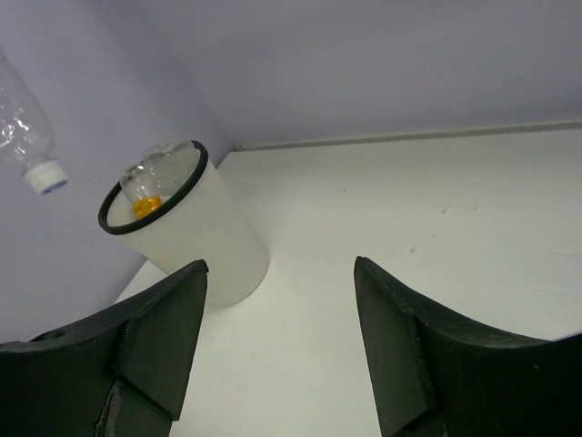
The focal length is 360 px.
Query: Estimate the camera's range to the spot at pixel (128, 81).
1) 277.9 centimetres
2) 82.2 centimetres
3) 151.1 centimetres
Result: 2
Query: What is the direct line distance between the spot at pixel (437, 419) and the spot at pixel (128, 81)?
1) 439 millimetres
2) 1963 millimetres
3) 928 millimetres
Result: 3
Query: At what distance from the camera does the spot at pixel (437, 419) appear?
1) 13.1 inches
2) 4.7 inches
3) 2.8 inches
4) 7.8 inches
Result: 3
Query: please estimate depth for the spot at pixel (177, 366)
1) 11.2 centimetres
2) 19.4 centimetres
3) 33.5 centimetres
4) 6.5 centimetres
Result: 1
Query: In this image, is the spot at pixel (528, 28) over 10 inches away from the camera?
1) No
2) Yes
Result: 2
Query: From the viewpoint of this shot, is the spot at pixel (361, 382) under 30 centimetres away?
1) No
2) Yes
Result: 1
